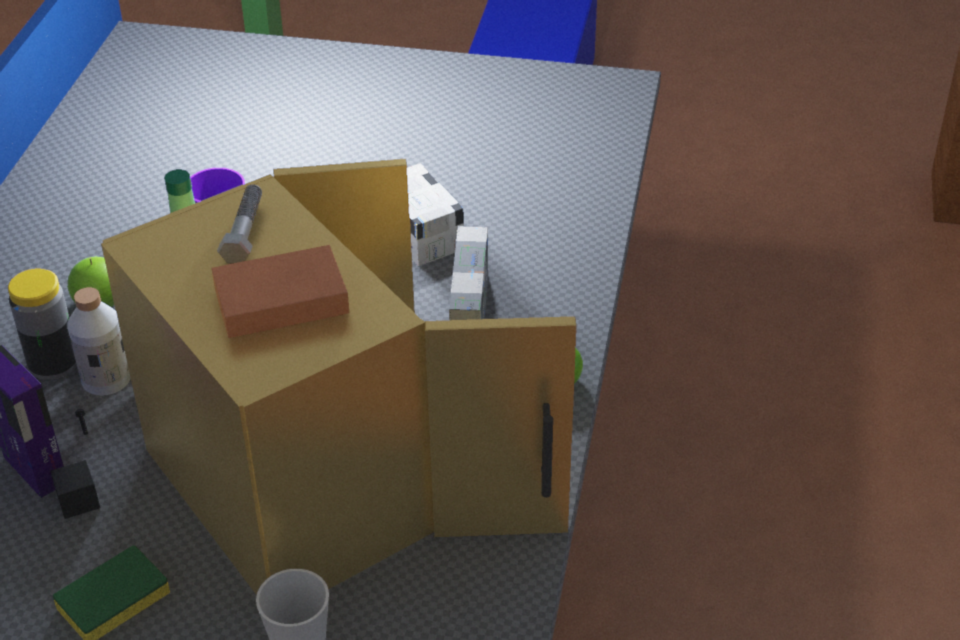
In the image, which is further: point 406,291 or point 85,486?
point 406,291

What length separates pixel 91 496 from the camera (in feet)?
5.840

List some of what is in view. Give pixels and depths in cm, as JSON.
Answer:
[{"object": "bottle", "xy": [97, 344], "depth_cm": 188.6}]

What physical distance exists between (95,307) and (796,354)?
1.540m

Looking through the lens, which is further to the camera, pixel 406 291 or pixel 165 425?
pixel 406 291

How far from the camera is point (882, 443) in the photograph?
109.52 inches

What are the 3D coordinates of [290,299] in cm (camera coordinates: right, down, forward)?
(-19.0, -2.1, 153.8)

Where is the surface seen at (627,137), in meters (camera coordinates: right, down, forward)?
(0.227, -0.281, 2.360)

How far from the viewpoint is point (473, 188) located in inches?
89.16

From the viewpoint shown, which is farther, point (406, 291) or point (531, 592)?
point (406, 291)

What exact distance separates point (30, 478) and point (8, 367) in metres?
0.148

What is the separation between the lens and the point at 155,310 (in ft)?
5.178

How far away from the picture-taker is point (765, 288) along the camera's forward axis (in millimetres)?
3113

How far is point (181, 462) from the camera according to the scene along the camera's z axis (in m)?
1.745

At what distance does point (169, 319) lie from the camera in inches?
61.46

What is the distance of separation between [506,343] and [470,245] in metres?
0.486

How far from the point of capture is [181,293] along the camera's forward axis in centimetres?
159.2

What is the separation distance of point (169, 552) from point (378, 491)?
10.65 inches
